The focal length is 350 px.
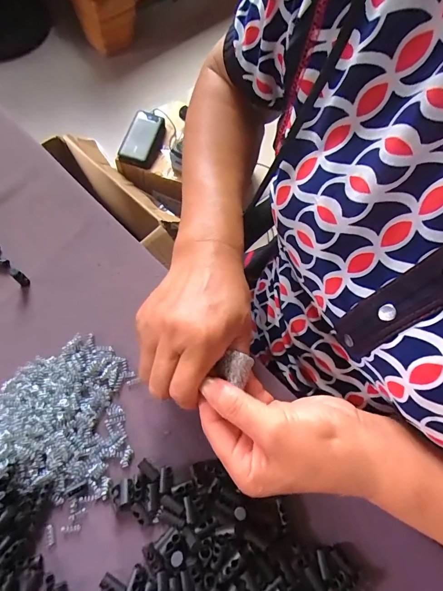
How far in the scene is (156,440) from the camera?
290mm

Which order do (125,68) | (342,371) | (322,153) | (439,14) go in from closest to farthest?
(439,14)
(322,153)
(342,371)
(125,68)

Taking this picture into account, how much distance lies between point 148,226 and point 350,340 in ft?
2.26

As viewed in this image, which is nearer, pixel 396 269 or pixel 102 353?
pixel 396 269

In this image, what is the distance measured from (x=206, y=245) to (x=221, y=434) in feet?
0.45

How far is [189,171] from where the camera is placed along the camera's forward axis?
312mm

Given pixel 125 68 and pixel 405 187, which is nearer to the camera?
pixel 405 187

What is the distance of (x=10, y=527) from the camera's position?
0.824ft

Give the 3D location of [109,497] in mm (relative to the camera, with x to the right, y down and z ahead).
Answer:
(-86, 156, 269)

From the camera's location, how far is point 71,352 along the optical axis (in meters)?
0.31

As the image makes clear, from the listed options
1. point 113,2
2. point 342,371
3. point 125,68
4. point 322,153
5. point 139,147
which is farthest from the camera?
point 125,68

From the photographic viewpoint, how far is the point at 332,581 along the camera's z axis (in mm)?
255

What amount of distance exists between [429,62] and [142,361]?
0.815 ft

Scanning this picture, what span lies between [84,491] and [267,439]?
162 mm

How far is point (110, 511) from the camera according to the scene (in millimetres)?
267

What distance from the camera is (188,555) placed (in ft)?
0.82

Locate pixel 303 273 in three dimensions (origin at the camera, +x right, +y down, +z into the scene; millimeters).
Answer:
(64, -17, 272)

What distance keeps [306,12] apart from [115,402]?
1.030ft

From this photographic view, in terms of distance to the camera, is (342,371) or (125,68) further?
(125,68)

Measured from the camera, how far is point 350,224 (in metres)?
0.22

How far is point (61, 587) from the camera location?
0.25 metres

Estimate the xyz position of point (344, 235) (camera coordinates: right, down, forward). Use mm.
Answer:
(80, -39, 227)

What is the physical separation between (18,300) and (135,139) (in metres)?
0.66
